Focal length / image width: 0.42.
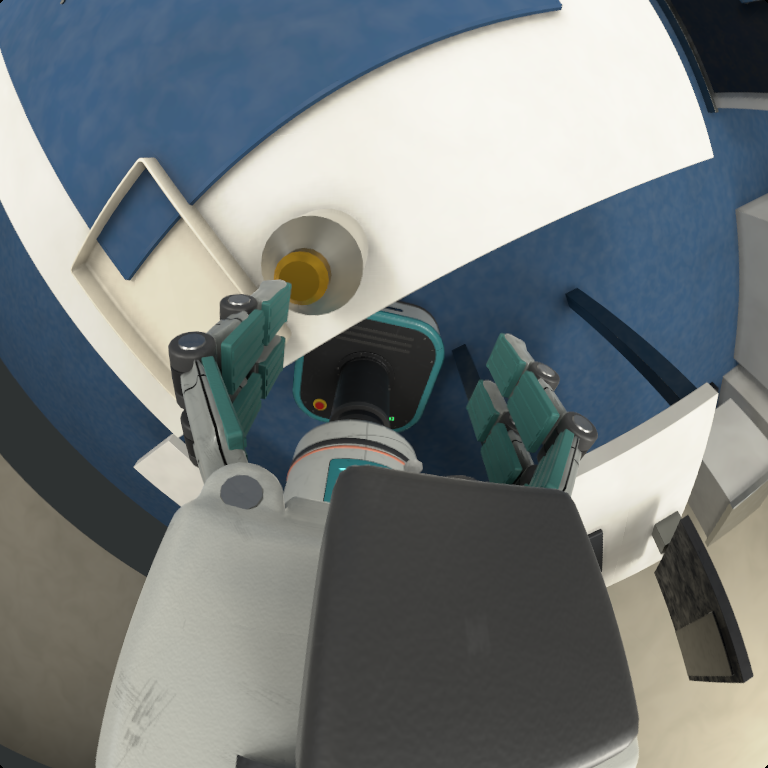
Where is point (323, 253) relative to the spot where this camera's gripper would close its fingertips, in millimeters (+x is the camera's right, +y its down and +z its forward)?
(-47, -87, 79)

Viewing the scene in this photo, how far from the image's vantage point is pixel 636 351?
2.291ft

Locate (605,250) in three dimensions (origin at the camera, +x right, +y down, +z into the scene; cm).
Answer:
(83.3, -50.2, 95.8)

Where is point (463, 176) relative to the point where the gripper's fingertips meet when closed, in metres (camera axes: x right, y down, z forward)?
(0.077, -0.194, 0.122)

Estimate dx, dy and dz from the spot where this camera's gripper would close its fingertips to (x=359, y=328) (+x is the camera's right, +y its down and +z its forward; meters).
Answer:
(-0.074, -0.154, 0.808)

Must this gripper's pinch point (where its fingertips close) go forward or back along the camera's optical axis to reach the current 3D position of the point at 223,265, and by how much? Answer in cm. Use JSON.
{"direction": "forward", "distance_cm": 14.4}

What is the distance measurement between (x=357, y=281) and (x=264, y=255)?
0.268ft

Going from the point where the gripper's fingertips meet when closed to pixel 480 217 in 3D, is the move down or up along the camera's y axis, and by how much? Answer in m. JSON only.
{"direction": "up", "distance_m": 0.160}

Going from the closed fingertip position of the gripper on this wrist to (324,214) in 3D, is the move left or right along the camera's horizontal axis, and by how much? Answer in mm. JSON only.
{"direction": "left", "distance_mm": 52}

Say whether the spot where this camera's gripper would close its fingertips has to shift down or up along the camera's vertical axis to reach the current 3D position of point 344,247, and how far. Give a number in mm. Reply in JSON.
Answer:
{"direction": "up", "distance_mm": 95}

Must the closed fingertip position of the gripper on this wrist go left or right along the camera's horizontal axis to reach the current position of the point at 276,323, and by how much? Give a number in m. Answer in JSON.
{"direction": "left", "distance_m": 0.047}

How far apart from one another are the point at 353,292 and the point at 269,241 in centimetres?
8.3

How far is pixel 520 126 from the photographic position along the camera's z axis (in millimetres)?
235

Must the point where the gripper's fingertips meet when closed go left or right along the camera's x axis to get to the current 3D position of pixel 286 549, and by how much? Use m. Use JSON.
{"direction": "left", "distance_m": 0.016}

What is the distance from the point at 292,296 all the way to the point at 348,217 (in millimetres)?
114

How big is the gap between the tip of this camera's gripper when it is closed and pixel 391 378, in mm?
902

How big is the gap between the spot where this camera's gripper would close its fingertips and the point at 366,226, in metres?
0.216

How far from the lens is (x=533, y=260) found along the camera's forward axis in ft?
3.309

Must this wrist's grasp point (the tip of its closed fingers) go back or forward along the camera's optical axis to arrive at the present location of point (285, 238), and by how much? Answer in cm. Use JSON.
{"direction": "forward", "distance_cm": 8.0}

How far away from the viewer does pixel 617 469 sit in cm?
56.1
